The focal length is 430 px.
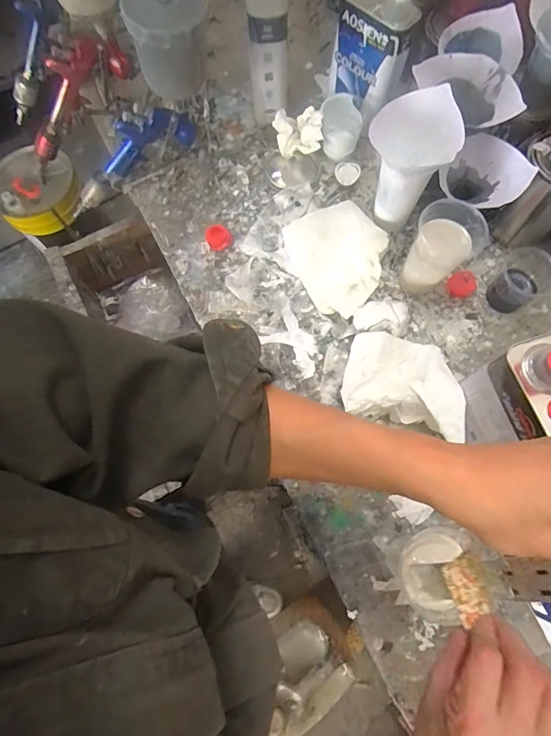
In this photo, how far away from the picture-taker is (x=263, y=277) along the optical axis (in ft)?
2.222

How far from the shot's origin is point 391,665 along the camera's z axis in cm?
52.1

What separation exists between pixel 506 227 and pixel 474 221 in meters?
0.176

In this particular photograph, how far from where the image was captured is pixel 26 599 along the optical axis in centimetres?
22.0

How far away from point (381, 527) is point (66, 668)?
1.449 ft

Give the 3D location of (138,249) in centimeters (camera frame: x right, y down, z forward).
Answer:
(-27.9, -24.2, 87.6)

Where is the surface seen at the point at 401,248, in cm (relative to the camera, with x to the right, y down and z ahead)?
(20.5, -19.4, 69.8)

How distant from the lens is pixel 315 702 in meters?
0.945

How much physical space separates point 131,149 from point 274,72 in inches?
10.48

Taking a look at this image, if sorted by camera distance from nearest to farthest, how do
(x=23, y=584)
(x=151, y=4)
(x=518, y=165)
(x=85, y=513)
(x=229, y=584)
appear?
(x=23, y=584) < (x=85, y=513) < (x=229, y=584) < (x=151, y=4) < (x=518, y=165)

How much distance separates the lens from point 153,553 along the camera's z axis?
27.5 centimetres

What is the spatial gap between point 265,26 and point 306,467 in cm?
66.6

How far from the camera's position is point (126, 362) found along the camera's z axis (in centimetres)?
25.8

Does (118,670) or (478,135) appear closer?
(118,670)

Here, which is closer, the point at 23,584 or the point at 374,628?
the point at 23,584

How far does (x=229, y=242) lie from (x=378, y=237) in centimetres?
23.7

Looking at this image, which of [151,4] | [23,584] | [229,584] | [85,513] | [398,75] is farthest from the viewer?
[398,75]

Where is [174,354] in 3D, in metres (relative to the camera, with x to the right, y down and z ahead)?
(-0.064, -0.009, 0.274)

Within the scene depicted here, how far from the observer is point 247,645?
1.310 feet

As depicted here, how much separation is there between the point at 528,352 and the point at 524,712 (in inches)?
12.25

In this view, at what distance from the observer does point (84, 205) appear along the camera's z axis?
31.51 inches

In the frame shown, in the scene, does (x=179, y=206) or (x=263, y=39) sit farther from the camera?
(x=179, y=206)

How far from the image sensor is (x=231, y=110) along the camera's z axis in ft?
2.688
